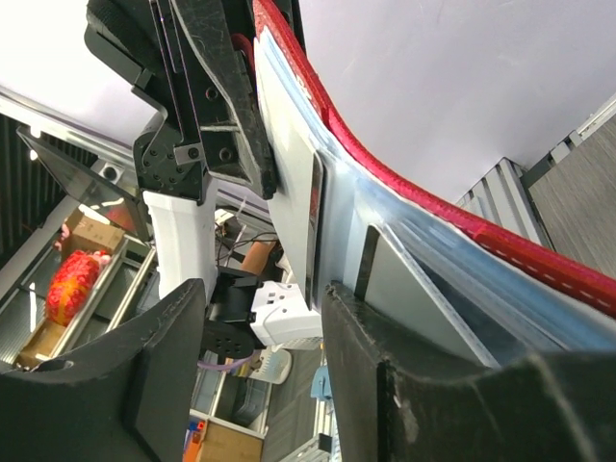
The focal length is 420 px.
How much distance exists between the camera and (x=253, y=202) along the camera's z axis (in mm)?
762

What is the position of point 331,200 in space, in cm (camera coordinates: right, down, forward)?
(0.7, -0.9, 12.6)

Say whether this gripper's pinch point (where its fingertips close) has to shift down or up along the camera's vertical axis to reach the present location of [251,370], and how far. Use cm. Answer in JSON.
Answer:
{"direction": "down", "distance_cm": 118.4}

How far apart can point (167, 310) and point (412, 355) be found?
6.2 centimetres

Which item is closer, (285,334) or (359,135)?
(285,334)

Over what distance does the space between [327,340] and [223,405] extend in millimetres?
3977

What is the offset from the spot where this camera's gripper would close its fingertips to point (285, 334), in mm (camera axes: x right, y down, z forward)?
(-9, 98, 324)

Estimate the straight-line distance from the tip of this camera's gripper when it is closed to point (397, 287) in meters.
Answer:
0.054

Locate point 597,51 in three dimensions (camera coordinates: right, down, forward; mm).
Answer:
(365, -228, 563)

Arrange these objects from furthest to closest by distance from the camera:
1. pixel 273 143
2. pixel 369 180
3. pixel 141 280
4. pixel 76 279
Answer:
pixel 141 280 → pixel 76 279 → pixel 273 143 → pixel 369 180

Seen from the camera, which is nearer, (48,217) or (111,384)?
(111,384)

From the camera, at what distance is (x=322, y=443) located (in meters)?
0.774

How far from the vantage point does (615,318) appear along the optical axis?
82 millimetres

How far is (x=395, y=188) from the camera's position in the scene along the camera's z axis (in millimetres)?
109

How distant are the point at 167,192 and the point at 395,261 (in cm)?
27.0

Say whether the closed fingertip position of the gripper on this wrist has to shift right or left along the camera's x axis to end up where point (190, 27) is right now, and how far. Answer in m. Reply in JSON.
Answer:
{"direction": "left", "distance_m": 0.033}

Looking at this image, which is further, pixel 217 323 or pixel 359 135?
pixel 359 135

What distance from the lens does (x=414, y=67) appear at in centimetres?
59.6

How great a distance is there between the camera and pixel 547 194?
560 millimetres

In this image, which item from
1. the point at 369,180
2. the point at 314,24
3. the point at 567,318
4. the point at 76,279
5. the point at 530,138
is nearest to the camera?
the point at 567,318

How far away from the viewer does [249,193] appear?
75.3cm

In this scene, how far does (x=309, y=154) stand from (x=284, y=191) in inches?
1.38

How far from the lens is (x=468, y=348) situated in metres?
0.092

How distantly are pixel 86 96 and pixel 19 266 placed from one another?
4077 mm

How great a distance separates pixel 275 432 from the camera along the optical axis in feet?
11.036

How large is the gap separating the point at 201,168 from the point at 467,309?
0.847 feet

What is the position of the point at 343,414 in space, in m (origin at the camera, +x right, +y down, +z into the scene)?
(0.009, 0.047, 0.108)
